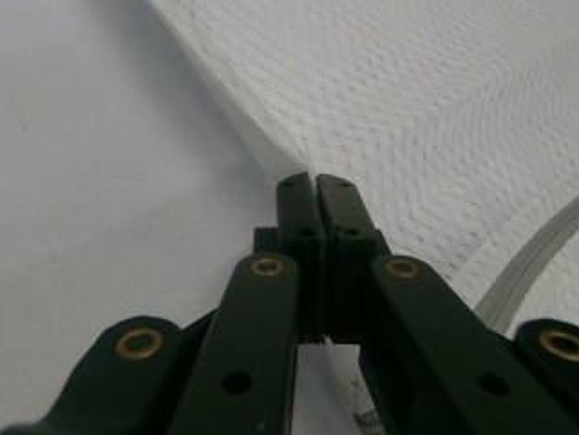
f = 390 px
Input: How far away does the spot at pixel (x=234, y=37) sit from the point where this was shot?
Output: Approximately 5.8 in.
Input: How far away does the spot at pixel (x=6, y=87) sit from the point where this was shot?
Output: Approximately 4.4 in.
Input: How far away does the spot at pixel (x=442, y=296) sit from the point where this was shot?
Output: Approximately 2.7 in.
